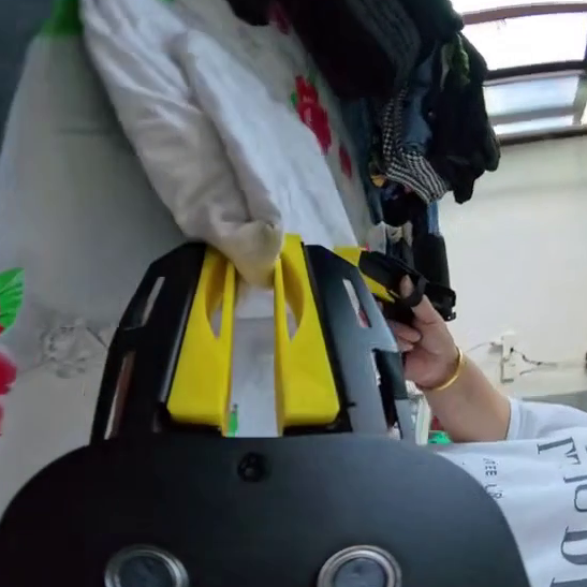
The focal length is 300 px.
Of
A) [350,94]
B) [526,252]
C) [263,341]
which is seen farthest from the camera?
[526,252]

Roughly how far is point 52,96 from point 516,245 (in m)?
2.528

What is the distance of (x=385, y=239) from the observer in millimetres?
928

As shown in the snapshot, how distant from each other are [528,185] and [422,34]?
2.128 m

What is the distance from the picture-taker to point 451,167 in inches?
22.88

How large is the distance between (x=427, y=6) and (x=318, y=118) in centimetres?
29.1

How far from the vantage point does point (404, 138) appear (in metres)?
0.522

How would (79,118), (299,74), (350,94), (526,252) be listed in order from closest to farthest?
(79,118) → (299,74) → (350,94) → (526,252)

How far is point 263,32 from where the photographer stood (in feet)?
1.025

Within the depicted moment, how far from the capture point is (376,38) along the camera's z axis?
0.374 meters

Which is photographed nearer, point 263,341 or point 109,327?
point 109,327

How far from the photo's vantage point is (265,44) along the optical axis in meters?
0.317

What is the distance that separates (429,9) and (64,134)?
0.580 metres

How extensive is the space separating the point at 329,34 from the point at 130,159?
1.529 ft

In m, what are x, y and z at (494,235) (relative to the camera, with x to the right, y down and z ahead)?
(1.522, -0.365, 1.993)

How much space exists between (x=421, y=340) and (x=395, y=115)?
1.544 ft

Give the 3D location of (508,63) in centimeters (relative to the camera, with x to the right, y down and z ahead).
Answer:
(175.8, -164.0, 156.5)

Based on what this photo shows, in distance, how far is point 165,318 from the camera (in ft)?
0.264

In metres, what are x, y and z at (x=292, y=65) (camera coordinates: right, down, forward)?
(0.006, -0.356, 0.390)

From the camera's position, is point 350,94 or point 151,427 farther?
point 350,94

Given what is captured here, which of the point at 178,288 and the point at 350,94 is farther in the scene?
the point at 350,94

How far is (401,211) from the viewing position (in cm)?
80.8

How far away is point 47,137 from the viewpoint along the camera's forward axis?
0.363 ft
